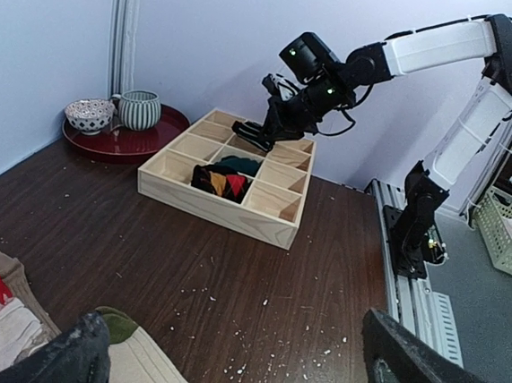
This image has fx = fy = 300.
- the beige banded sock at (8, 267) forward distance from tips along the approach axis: 0.148 m
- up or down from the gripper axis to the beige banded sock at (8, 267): Down
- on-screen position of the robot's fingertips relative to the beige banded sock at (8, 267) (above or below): Below
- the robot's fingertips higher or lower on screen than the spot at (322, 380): Higher
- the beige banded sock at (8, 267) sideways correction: Left 0.279 m
